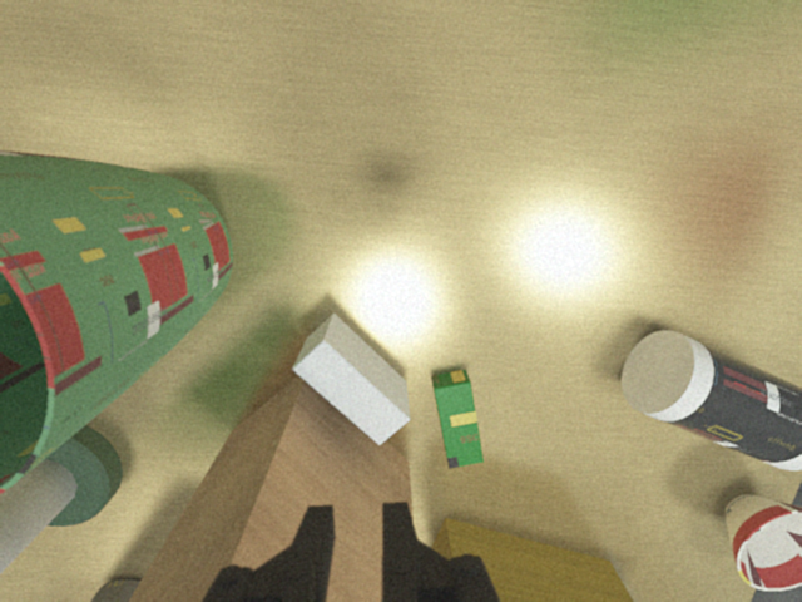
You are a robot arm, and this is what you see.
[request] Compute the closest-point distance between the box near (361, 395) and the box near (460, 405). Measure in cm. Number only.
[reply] 1.9
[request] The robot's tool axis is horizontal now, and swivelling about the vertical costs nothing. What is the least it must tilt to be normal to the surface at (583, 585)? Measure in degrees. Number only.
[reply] 0
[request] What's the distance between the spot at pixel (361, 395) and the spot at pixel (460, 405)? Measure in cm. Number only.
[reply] 8.3
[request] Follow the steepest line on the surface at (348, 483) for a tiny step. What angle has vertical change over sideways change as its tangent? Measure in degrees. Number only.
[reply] 90
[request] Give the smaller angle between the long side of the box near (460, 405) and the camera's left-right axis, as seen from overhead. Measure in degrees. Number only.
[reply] 79
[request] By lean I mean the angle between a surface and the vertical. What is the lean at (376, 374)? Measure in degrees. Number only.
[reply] 0
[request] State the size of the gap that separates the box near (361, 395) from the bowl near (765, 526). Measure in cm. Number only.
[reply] 29.2
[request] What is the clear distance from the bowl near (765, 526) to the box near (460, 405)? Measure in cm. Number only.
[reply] 21.6
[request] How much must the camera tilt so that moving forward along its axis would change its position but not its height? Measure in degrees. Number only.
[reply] 73
